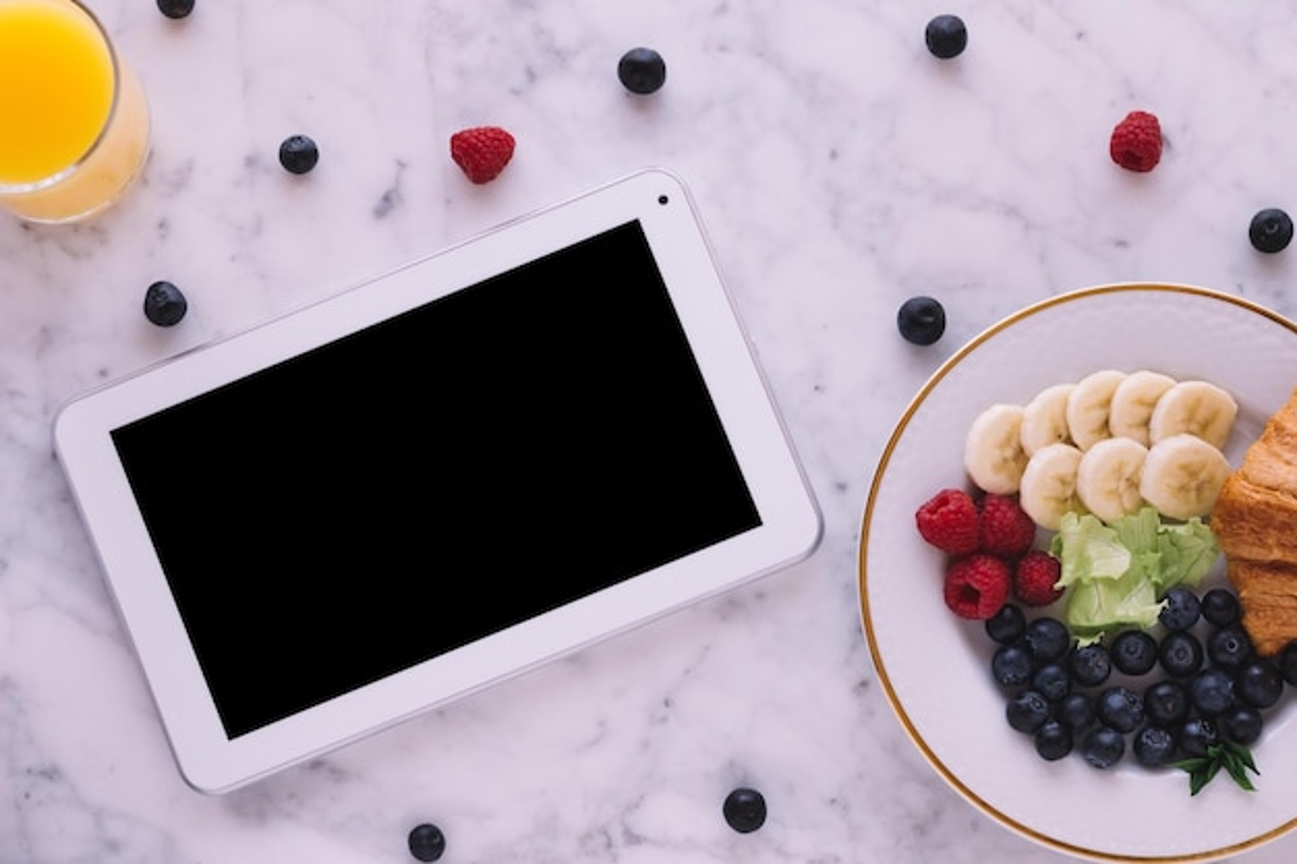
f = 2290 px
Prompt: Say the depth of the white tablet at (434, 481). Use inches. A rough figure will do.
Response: approx. 31 in

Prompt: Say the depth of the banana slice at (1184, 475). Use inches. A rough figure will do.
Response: approx. 31 in

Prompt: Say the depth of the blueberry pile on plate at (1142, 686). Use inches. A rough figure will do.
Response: approx. 31 in

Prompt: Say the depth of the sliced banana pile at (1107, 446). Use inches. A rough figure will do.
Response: approx. 31 in

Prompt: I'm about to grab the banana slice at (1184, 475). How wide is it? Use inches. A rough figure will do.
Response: approx. 1 in

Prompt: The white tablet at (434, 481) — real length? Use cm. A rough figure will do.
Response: approx. 23 cm

